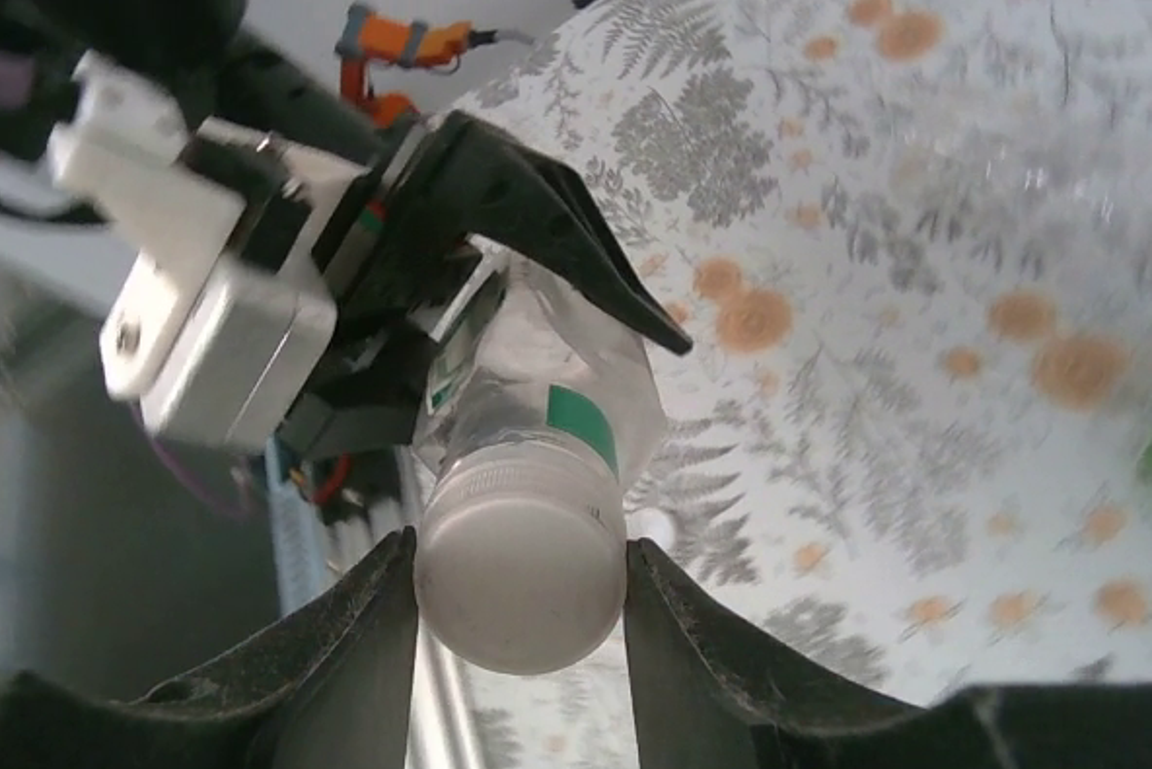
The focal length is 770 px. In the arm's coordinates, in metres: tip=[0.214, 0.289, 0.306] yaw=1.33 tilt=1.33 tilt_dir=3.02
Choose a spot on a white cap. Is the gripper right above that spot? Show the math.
White cap: pixel (518, 563)
Spot straight below the gripper: (524, 550)
Gap right in the image ~ 0.005 m
Gap up in the image ~ -0.006 m
Image right, in the arm's axes = (cos(yaw), sin(yaw)) = (cos(1.33), sin(1.33)) = (0.238, 0.971)
Image up, in the arm's axes = (-sin(yaw), cos(yaw)) = (-0.971, 0.238)
Move = gap right * image right + gap up * image up = 0.005 * (0.238, 0.971) + (-0.006) * (-0.971, 0.238) = (0.007, 0.003) m
Goal = tip + move = (0.214, 0.289) + (0.007, 0.003) = (0.221, 0.292) m
Distance to move = sqrt(0.007**2 + 0.003**2) = 0.008 m
Lined up (within 0.02 m)? 0.008 < 0.02, so yes
